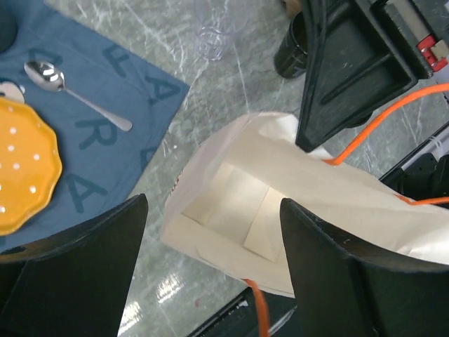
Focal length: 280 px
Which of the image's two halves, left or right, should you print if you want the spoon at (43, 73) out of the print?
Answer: Right
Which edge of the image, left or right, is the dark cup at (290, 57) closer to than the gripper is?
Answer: Right
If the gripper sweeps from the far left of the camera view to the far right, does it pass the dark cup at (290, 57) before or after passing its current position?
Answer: After
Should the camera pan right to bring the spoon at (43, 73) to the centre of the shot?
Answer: No
